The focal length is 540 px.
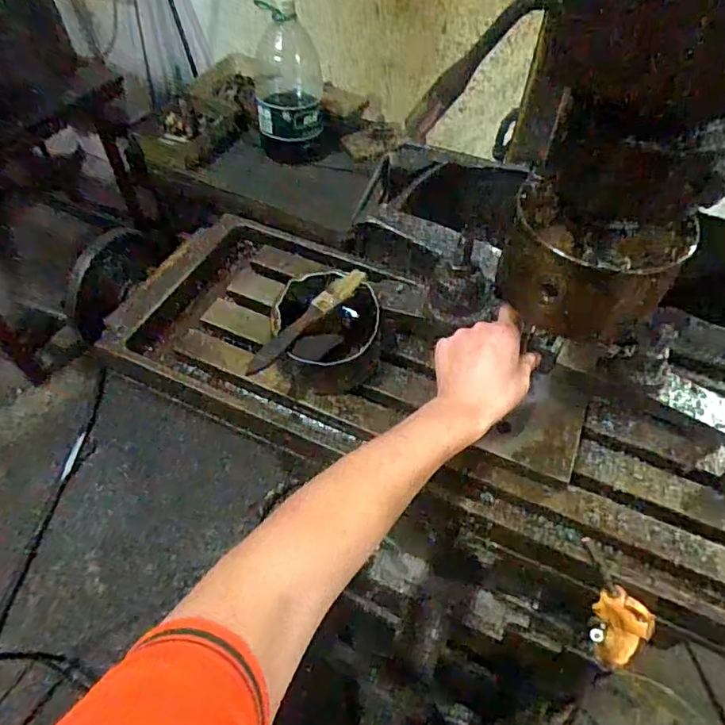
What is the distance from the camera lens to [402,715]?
0.540m

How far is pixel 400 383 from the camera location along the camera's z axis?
54.2cm

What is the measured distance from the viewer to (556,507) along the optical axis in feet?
1.503

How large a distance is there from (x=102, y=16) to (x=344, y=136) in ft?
2.871

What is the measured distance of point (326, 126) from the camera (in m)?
1.473

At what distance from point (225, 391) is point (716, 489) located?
0.461m

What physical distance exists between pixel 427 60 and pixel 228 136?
1.997ft

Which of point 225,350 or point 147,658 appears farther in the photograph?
point 225,350

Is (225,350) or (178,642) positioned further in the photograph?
(225,350)

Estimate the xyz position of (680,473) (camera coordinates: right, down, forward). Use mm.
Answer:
(286, 100, 484)

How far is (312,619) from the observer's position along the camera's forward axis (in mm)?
303

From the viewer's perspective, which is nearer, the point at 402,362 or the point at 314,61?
the point at 402,362

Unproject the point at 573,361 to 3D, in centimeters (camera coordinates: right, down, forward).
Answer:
(19.6, -0.1, 49.8)

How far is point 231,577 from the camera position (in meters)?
0.279

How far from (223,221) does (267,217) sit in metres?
0.407

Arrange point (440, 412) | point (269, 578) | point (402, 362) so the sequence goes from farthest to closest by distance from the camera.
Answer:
point (402, 362) → point (440, 412) → point (269, 578)

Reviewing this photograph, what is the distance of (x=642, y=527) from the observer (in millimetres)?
447

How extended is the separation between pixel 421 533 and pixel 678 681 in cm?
93.9

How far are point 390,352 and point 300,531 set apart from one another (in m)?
0.262

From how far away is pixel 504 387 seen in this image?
43.6cm

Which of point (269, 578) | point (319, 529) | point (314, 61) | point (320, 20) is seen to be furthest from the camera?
point (320, 20)

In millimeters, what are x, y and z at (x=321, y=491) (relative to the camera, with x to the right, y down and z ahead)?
(-26, 81, 338)

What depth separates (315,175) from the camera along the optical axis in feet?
4.979
